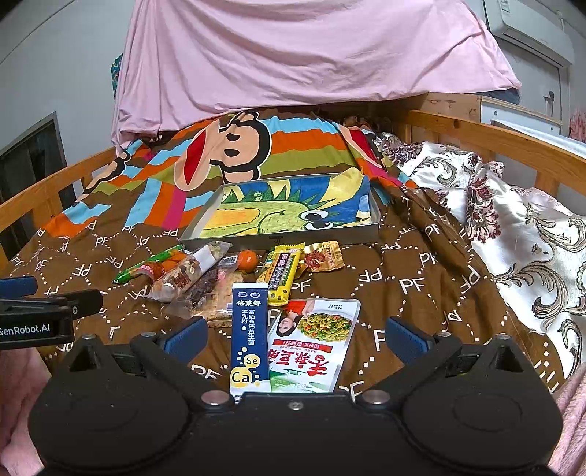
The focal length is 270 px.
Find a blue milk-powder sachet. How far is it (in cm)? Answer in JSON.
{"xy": [249, 336], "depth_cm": 27.9}
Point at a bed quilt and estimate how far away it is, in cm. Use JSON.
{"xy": [421, 293], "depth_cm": 28.2}
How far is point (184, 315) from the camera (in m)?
0.305
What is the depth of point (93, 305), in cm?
15.8
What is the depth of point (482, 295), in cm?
25.1
